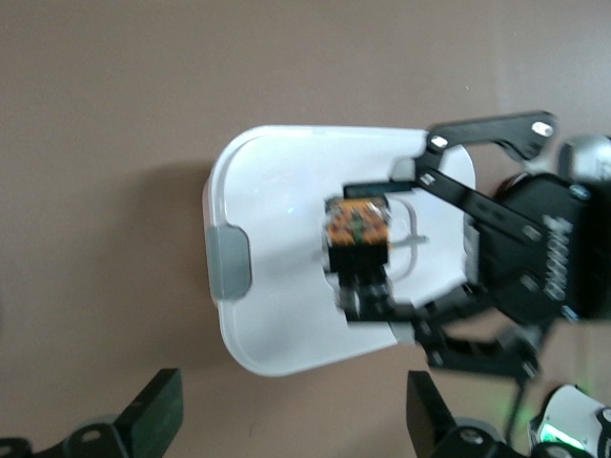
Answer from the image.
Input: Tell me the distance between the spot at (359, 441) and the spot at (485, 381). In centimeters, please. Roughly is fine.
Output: Estimated: 30 centimeters.
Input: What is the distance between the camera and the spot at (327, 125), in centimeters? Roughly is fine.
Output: Estimated at 57 centimeters.
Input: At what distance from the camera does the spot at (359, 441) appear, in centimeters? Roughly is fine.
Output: It's 63 centimeters away.
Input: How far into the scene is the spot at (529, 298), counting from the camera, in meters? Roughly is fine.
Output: 0.21 meters or so.
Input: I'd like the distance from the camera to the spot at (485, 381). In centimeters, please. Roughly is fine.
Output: Approximately 76 centimeters.
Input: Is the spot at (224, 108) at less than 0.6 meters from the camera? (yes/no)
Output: Yes
